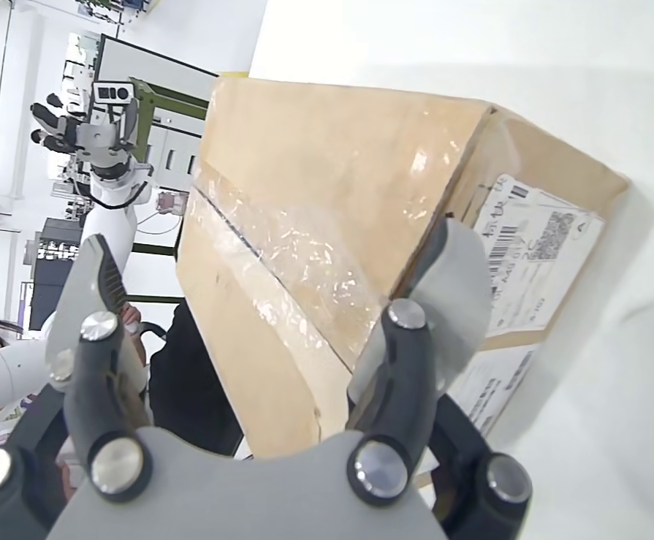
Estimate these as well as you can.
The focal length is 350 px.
How far is the box at 320,164 from where the picture was taken? (in millimetres) Leave out the unit. -> 191
Please report the distance between the lens and the white shipping label at 536,242. (in millimetres) Leave out the unit. -> 180
Depth estimate for the surface at 329,357, please. (in millimetres) Leave out the unit. -> 182
What's the depth to the surface at 286,428? (in millimetres) Leave out the unit. -> 212
What's the range from the camera to the surface at 156,55? (in millimetres) Leave out the unit. -> 1402
Tell me the distance from the viewpoint to the surface at 481,215. (in millimetres) Leave out the unit. -> 145
